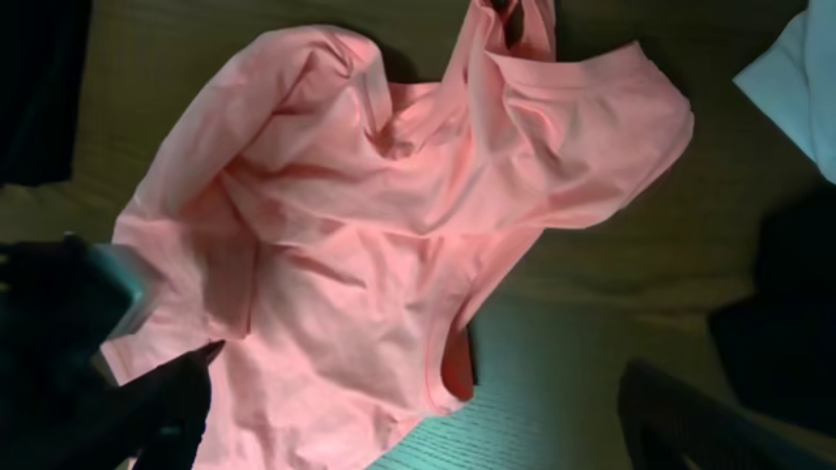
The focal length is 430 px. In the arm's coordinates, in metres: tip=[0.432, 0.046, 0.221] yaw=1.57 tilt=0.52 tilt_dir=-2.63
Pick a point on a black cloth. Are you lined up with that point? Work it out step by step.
Black cloth: pixel (773, 330)
Going straight down, the gripper lands at: (499, 285)
Error right in the picture ≈ 0.173 m
Error up in the picture ≈ -0.024 m
Picture right, in the arm's axes = (cos(yaw), sin(yaw)) = (cos(1.57), sin(1.57)) = (0.001, 1.000)
Picture up, in the arm's axes = (-sin(yaw), cos(yaw)) = (-1.000, 0.001)
Move = error right × picture right + error up × picture up = 0.173 × (0.001, 1.000) + (-0.024) × (-1.000, 0.001) = (0.024, 0.173) m
Goal = tip + move = (0.432, 0.046) + (0.024, 0.173) = (0.456, 0.219) m
Length of the move = √(0.024² + 0.173²) = 0.175 m
Lined up (within 0.02 m)? 0.175 ≥ 0.02, so no
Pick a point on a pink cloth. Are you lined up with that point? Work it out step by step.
Pink cloth: pixel (349, 195)
Going straight down, the gripper lands at: (499, 285)
Error right in the picture ≈ -0.122 m
Error up in the picture ≈ 0.071 m
Picture right, in the arm's axes = (cos(yaw), sin(yaw)) = (cos(1.57), sin(1.57)) = (0.001, 1.000)
Picture up, in the arm's axes = (-sin(yaw), cos(yaw)) = (-1.000, 0.001)
Move = error right × picture right + error up × picture up = -0.122 × (0.001, 1.000) + 0.071 × (-1.000, 0.001) = (-0.071, -0.122) m
Goal = tip + move = (0.432, 0.046) + (-0.071, -0.122) = (0.361, -0.076) m
Length of the move = √((-0.071)² + (-0.122)²) = 0.141 m
Lined up (within 0.02 m)? 0.141 ≥ 0.02, so no
